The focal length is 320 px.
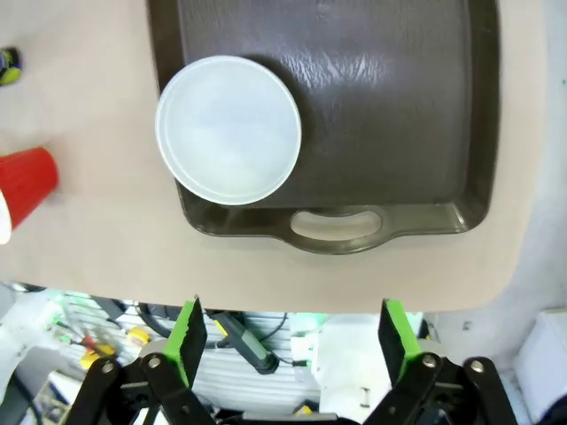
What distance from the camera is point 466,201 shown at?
27.3 centimetres

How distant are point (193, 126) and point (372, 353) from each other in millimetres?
422

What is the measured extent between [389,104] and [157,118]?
0.190 metres

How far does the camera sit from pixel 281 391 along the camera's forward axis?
703mm

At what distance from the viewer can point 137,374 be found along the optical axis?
0.306 feet

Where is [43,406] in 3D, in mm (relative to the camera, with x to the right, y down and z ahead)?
(-2479, 1905, 2166)

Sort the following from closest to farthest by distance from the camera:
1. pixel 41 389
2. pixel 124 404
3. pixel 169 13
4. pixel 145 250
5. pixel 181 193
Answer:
pixel 124 404, pixel 169 13, pixel 181 193, pixel 145 250, pixel 41 389

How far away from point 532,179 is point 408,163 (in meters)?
0.139

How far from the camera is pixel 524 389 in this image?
4.815 feet

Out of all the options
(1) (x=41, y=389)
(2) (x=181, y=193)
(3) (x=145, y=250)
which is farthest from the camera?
(1) (x=41, y=389)

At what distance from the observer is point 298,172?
292mm

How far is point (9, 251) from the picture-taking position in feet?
1.407

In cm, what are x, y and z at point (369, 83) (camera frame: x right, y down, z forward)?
(6.8, -11.3, 24.5)

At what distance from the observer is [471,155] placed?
25.7cm

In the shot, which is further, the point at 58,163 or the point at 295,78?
the point at 58,163

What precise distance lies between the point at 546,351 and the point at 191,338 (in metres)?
2.096

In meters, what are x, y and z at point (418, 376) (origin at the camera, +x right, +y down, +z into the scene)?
(0.040, 0.049, 0.086)

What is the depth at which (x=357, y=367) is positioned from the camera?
46.1cm

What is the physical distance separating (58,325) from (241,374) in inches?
19.84

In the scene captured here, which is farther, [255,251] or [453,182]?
[255,251]

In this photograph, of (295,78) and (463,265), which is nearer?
(295,78)

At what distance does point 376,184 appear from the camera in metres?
0.287

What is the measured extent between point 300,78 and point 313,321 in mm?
445
